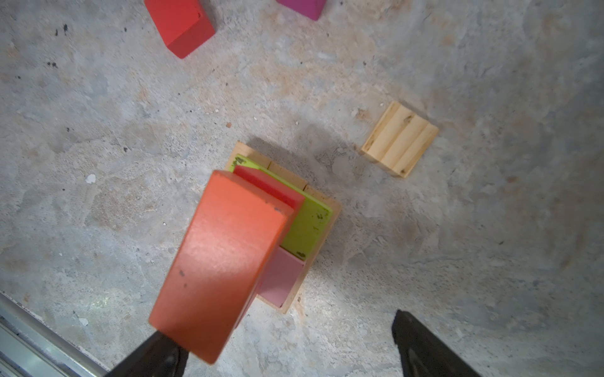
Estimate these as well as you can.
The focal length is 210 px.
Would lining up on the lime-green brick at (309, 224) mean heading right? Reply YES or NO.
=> YES
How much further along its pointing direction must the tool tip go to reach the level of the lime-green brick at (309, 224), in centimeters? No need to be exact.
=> 3 centimeters
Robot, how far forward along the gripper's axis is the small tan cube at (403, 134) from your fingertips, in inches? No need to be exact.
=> 2 inches
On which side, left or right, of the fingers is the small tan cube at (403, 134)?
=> right
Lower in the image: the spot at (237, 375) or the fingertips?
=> the spot at (237, 375)
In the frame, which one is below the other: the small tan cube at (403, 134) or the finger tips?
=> the finger tips
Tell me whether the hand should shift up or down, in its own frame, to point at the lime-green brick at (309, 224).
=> up
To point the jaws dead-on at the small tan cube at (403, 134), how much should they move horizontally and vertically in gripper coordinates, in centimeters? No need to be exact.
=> right by 6 centimeters, then up by 7 centimeters
